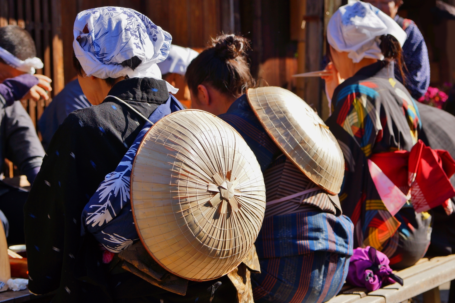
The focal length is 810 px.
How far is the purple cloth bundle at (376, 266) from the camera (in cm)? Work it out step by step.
Edge pixels: (346, 280), (402, 280)
True size: about 29.0 cm
Size in pixels = 402 - 346 = 56 px
Depth = focal length * true size / size in pixels = 810 * 29.0 / 56 = 419.5 cm
